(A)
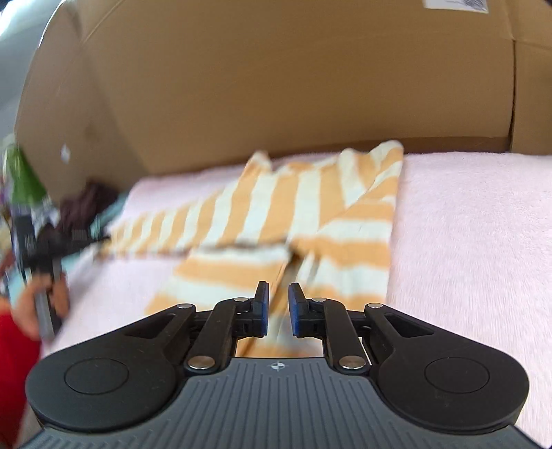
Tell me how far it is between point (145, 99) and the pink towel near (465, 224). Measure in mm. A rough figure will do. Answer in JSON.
{"result_mm": 485}
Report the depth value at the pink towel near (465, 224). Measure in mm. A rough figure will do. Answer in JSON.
{"result_mm": 181}
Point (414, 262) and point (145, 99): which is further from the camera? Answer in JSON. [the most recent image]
{"result": "point (145, 99)"}
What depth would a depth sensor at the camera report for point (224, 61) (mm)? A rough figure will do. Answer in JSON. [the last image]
{"result_mm": 290}
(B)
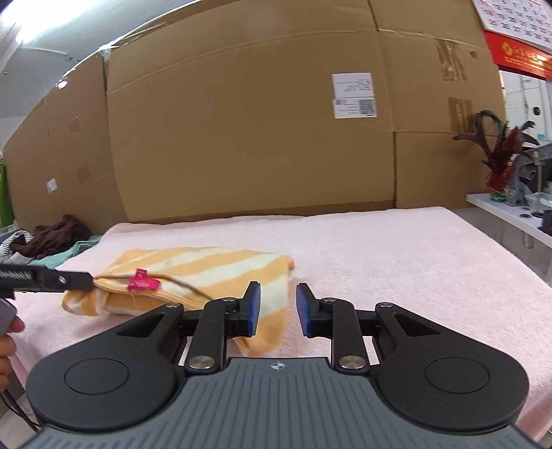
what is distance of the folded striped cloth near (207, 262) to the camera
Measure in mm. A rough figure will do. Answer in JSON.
{"result_mm": 232}
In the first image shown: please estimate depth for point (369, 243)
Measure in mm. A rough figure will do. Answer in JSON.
{"result_mm": 190}
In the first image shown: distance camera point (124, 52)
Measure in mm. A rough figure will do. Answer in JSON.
{"result_mm": 300}
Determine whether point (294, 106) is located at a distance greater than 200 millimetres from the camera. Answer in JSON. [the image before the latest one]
{"result": true}
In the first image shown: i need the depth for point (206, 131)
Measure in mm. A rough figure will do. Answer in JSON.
{"result_mm": 389}
